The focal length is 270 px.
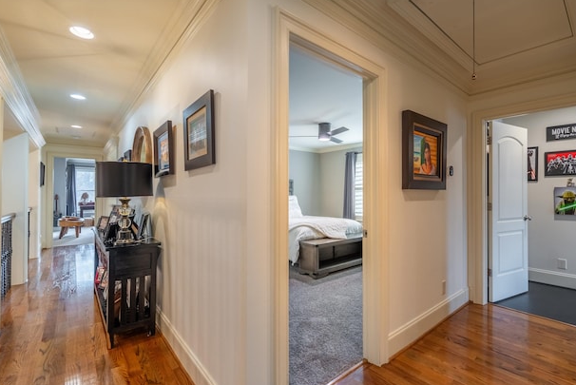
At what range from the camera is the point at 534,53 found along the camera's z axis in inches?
95.6

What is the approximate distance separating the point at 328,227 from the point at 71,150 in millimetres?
6252

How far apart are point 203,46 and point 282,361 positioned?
1874mm

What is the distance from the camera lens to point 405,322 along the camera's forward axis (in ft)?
7.07

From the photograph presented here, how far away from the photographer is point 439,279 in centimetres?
256

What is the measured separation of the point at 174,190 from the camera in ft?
7.03

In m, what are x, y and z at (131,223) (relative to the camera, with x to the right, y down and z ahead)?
(-1.49, 0.30, 2.54)

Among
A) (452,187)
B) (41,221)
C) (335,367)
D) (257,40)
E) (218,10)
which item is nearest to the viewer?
(257,40)

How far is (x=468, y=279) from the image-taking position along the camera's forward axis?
3.01m

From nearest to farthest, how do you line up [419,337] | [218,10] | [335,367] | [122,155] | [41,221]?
[218,10]
[335,367]
[419,337]
[122,155]
[41,221]

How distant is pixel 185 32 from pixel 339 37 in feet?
3.60

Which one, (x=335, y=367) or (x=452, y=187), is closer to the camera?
(x=335, y=367)

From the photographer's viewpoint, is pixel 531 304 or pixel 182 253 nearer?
pixel 182 253

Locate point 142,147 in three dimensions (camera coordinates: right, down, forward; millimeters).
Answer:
(-1644, -504, 2988)

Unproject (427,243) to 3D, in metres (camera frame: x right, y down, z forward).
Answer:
(1.25, 0.46, 2.41)

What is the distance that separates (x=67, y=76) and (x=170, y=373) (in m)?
3.10

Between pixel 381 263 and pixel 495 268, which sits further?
pixel 495 268

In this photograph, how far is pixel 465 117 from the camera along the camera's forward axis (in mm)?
3030

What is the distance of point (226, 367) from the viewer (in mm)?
1406

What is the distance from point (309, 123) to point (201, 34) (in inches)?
130

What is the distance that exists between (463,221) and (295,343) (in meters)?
2.21

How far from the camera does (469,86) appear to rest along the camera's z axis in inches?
117

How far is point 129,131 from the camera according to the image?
367cm
